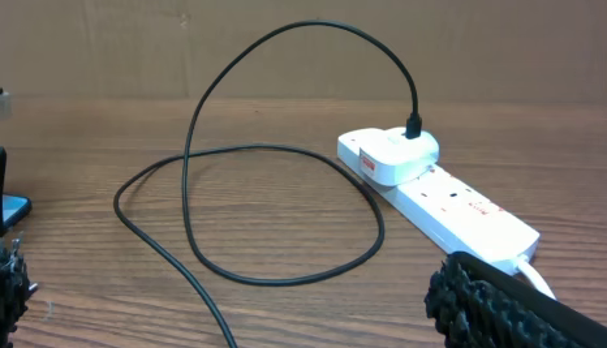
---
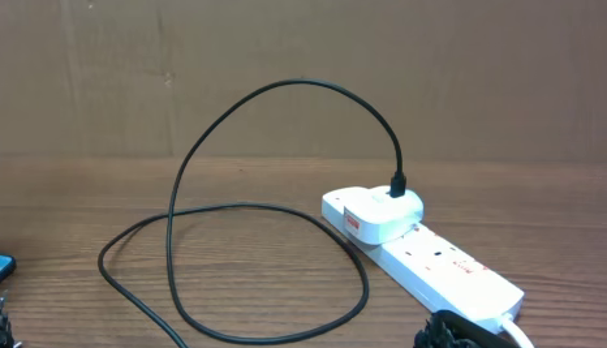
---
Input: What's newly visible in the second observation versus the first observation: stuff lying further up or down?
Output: up
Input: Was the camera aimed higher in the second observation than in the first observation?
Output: yes
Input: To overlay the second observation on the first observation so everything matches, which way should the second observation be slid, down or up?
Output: up
